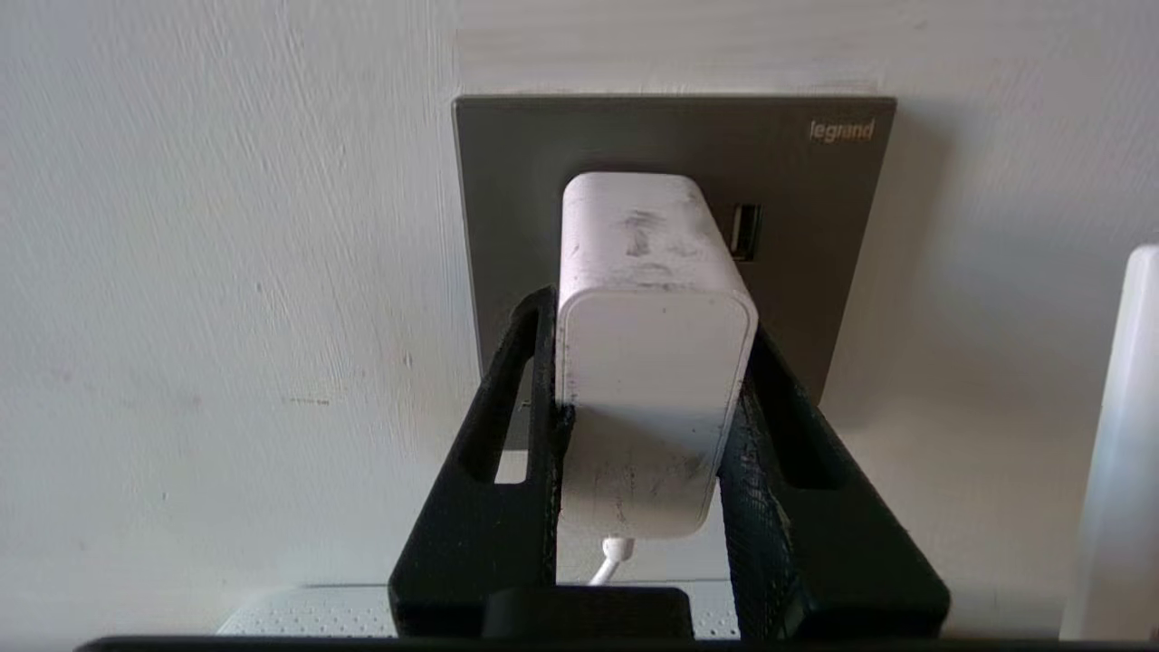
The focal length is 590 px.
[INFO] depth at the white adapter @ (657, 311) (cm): 8.9
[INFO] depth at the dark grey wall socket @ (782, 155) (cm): 12.7
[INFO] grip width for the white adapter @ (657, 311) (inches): 1.2
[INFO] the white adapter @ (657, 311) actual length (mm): 74
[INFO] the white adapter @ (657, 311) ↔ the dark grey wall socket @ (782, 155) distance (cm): 6.1
